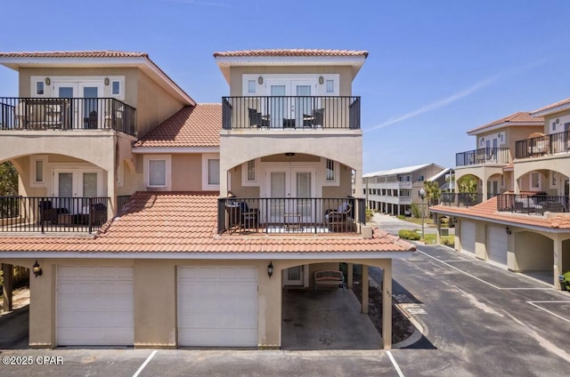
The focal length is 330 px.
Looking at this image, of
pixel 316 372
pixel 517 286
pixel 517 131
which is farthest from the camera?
pixel 517 131

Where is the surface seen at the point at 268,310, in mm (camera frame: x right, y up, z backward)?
(-518, -3853, -10539)

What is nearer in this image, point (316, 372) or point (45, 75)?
point (316, 372)

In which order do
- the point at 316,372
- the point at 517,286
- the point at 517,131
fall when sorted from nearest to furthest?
1. the point at 316,372
2. the point at 517,286
3. the point at 517,131

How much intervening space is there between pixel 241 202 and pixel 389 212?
2402 inches

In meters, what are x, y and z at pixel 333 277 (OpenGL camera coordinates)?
(2.36, -4.35, -16.28)

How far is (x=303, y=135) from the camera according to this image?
1226cm

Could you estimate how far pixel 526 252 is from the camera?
20953 millimetres

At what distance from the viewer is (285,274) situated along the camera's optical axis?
670 inches

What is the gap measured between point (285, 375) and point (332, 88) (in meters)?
10.5

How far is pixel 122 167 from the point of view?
14.1 metres

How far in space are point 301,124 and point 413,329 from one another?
8.74 metres

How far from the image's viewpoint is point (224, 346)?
10742mm

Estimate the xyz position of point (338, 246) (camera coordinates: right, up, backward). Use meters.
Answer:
(1.67, -1.80, -10.35)

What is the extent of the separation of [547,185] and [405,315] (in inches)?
729

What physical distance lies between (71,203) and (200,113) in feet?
26.3

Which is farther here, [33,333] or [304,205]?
[304,205]

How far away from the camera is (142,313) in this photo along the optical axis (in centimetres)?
1061

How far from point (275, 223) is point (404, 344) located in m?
6.11

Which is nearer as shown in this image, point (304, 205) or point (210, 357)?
point (210, 357)

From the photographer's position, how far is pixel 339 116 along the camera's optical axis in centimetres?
1365

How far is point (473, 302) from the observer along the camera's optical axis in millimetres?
15297

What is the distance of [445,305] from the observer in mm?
14945
